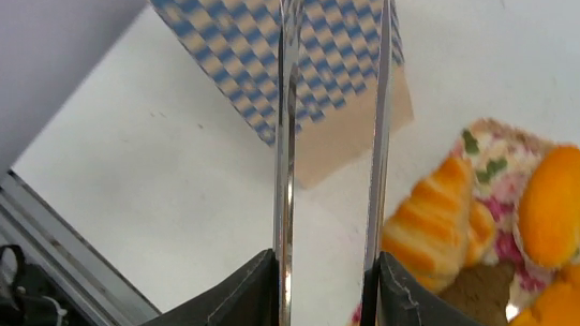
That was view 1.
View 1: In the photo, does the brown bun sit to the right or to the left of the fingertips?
right
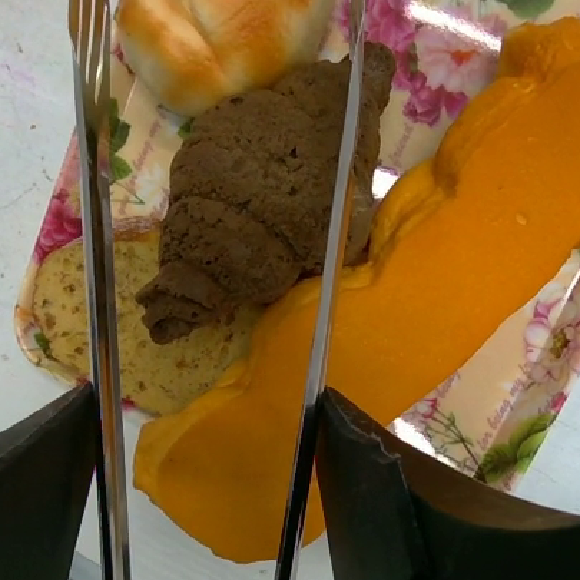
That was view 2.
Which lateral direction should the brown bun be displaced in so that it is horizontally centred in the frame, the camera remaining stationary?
right
